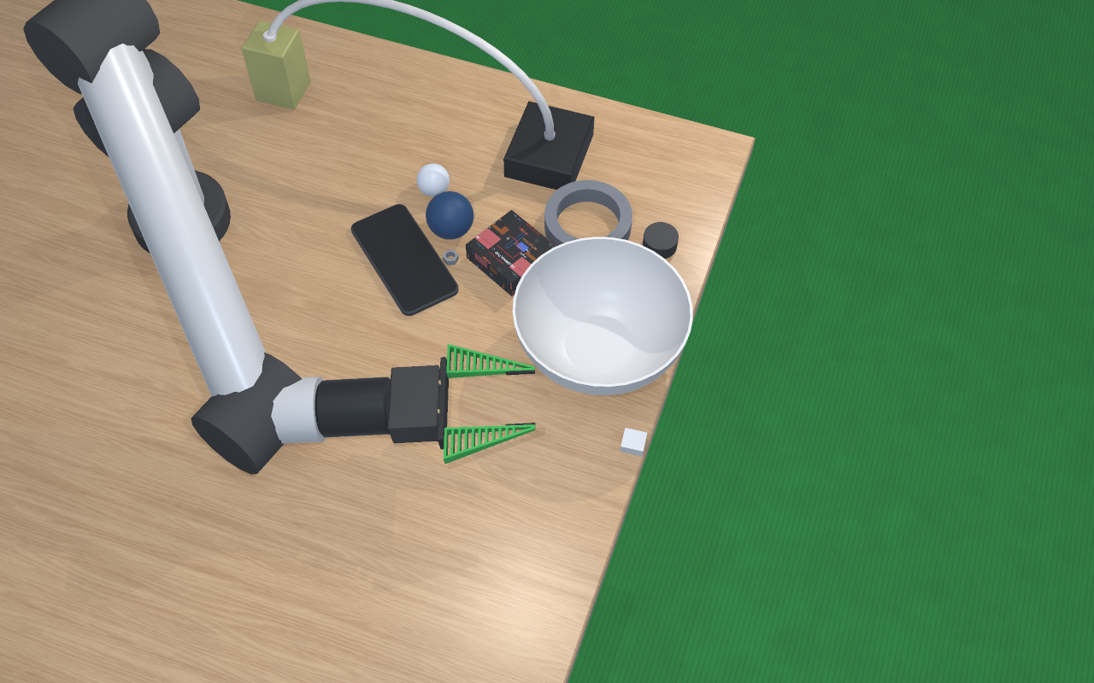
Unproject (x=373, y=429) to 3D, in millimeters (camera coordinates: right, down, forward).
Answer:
(-176, 89, 1231)

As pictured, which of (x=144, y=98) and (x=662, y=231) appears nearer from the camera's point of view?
(x=144, y=98)

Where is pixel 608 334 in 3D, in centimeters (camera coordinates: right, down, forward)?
(6.9, -0.8, 137.4)

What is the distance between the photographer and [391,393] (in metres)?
1.239

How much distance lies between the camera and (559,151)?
1473mm

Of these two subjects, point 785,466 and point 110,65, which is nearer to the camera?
point 110,65

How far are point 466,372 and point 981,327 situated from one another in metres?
1.542

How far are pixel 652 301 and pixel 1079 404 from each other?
136.5 centimetres

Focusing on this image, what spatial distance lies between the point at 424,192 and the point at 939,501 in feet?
4.174

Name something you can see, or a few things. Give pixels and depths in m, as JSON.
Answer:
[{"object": "phone", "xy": [404, 259], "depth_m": 1.421}, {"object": "box", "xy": [507, 250], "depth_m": 1.405}]

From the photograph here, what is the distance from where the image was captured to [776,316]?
247.1 cm

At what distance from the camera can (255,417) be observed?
121.4cm

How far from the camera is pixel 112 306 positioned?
139.2cm

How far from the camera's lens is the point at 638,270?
1.371 m

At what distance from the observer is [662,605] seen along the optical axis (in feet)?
7.025

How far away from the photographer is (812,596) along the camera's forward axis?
2.153 meters

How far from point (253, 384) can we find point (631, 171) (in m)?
0.552

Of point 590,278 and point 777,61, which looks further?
point 777,61
